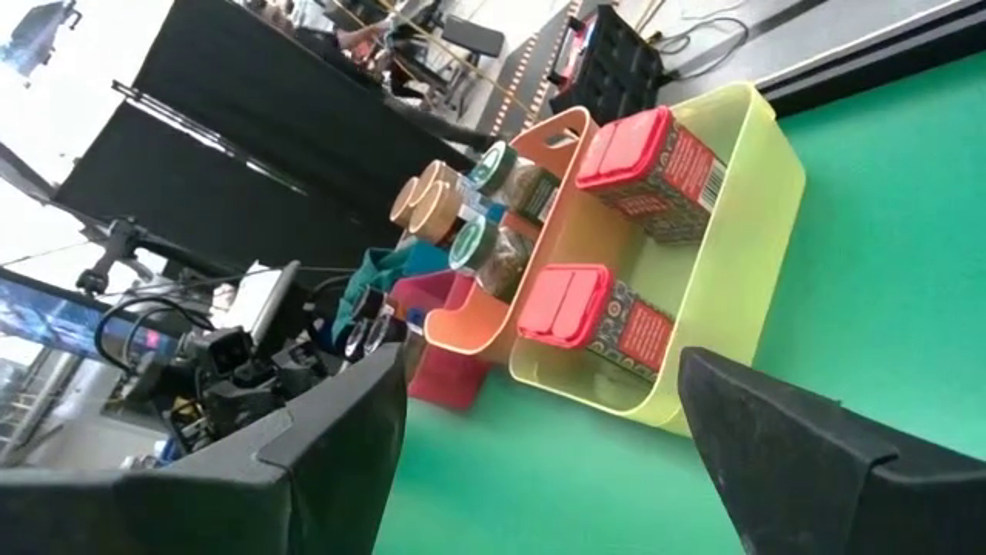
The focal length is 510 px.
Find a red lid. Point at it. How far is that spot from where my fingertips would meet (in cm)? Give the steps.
Where the fingertips would meet: at (547, 366), depth ≈ 10.9 cm
Red lid: at (570, 293), depth ≈ 27.4 cm
Ahead = object depth - fingertip depth = 27.4 - 10.9 = 16.5 cm
Right of the fingertips ≈ 2.8 cm
Down from the fingertips ≈ -1.2 cm
Straight-line distance = √(ahead² + right² + down²) = √(16.5² + 2.8² + (-1.2)²) = 16.8 cm
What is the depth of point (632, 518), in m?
0.277
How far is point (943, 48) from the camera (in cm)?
24.5
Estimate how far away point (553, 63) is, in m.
2.154
